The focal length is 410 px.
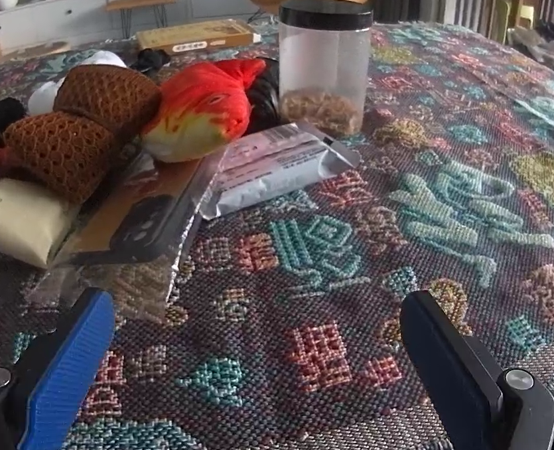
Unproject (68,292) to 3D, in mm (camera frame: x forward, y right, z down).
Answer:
(223, -125, 43)

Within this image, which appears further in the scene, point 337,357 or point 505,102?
point 505,102

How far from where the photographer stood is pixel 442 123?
0.399 m

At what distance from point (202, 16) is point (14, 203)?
2.801 metres

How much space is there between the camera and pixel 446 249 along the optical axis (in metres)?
0.254

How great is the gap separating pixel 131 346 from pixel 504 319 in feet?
0.681

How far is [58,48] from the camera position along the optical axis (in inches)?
90.14

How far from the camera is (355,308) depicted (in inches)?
8.69

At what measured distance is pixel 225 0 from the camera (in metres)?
2.567

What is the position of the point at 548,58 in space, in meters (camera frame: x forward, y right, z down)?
(0.797, 0.688, -0.390)

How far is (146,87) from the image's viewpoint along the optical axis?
28.0cm

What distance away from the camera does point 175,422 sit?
0.543 ft

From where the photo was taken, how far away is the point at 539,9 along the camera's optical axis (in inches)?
81.82

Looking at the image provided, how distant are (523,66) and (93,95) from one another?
0.675 metres

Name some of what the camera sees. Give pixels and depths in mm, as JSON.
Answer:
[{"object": "woven-covered bench", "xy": [491, 208], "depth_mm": 285}]

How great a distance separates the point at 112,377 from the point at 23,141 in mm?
167

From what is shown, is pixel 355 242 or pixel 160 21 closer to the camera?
pixel 355 242

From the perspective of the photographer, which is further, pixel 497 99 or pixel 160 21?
pixel 160 21
